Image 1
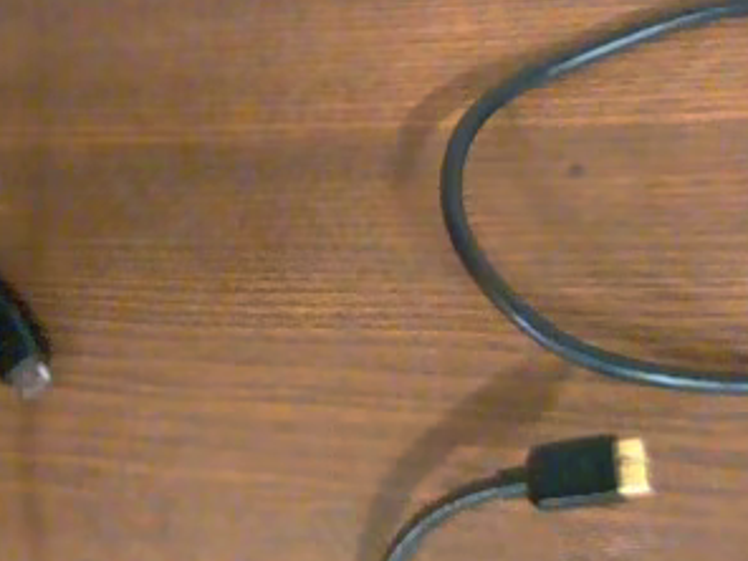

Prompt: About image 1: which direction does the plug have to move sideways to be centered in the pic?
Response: left

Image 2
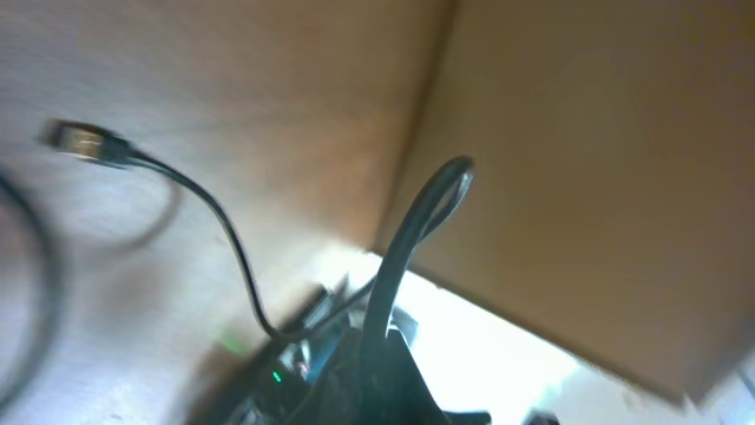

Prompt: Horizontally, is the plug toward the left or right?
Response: left

